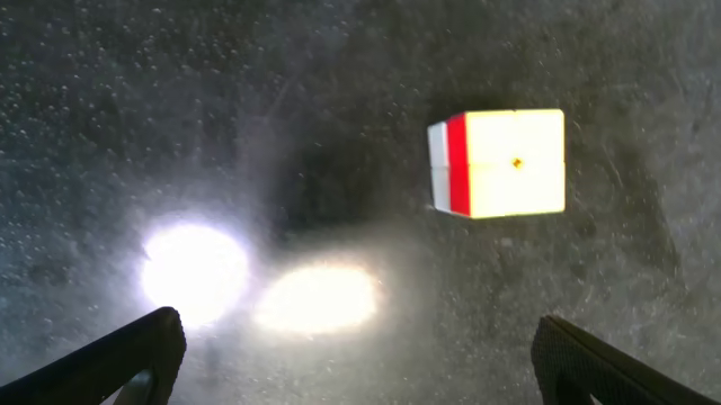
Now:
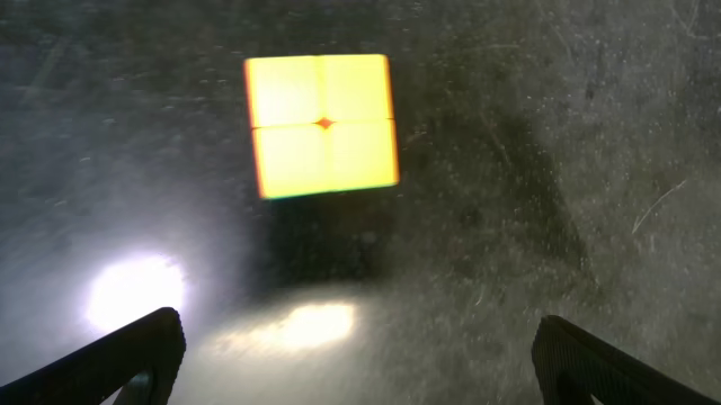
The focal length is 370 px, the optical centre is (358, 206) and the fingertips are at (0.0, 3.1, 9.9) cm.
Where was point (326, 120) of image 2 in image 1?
[517, 161]
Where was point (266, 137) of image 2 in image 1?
[475, 172]
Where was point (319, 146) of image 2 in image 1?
[512, 180]
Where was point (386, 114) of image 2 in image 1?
[562, 157]
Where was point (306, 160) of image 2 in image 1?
[502, 190]
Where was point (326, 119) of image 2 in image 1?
[517, 160]
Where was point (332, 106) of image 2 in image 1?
[523, 149]
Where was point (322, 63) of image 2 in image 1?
[518, 116]
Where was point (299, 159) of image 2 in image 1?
[497, 189]
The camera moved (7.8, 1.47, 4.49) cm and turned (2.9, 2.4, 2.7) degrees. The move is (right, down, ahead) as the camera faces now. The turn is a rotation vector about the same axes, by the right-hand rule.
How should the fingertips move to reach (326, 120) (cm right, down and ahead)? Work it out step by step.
In image 1: (517, 161)
Lens distortion: small
Corrected for the turn = (517, 161) rotated by (-2.9, -2.4, -2.7) degrees = (496, 174)
Disparity in x = 496 - 326 = 170 px
Pixels from centre = 496 - 358 = 138 px
Depth = (focal length · move right - pixels from centre · move ahead) / disparity = (370 · 7.8 - 138 · 4.49) / 170 = (2886 - 619.62) / 170 = 2266.38 / 170 = 13.3 cm
Right of the camera = (x - centre x) · depth / focal length = (326 - 358) · 13.3 / 370 = -1.2 cm
Down from the camera = (y - centre y) · depth / focal length = (120 - 206) · 13.3 / 370 = -3.1 cm
Offset = (right, down, depth) - fingertips = (-1.2, -3.1, 13.3) - (0.0, 3.1, 9.9) = (-1.2, -6.2, 3.4) cm
Between the fingers? no
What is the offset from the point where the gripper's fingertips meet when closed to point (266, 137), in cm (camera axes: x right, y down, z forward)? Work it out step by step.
In image 1: (475, 172)
Lens distortion: small
Corrected for the turn = (475, 172) rotated by (-2.9, -2.4, -2.7) degrees = (457, 186)
Disparity in x = 457 - 266 = 191 px
Pixels from centre = 457 - 358 = 99 px
Depth = (focal length · move right - pixels from centre · move ahead) / disparity = (370 · 7.8 - 99 · 4.49) / 191 = (2886 - 444.51) / 191 = 2441.49 / 191 = 12.8 cm
Right of the camera = (x - centre x) · depth / focal length = (266 - 358) · 12.8 / 370 = -3.2 cm
Down from the camera = (y - centre y) · depth / focal length = (137 - 206) · 12.8 / 370 = -2.4 cm
Offset = (right, down, depth) - fingertips = (-3.2, -2.4, 12.8) - (0.0, 3.1, 9.9) = (-3.2, -5.5, 2.9) cm
Between the fingers? no
